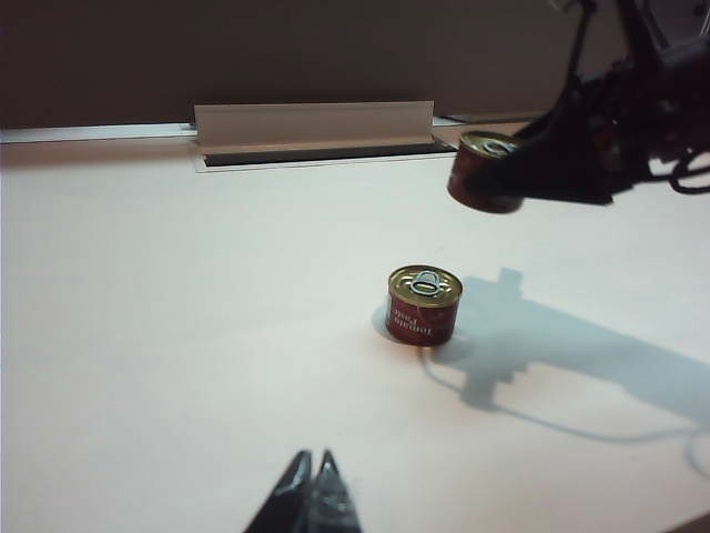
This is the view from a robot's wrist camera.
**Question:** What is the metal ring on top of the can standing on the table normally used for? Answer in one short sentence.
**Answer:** It is a pull tab used for opening the can.

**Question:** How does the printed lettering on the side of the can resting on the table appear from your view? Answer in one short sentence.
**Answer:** The pale lettering appears upside down on a dark red background.

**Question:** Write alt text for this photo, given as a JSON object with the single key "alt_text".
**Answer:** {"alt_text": "A black robotic gripper holds a small red and gold can above a white table, where a similar can stands nearby."}

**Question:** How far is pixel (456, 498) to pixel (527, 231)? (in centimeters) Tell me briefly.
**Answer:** About 34.5 centimetres, straight-line.

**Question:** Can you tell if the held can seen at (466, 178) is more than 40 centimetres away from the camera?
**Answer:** No

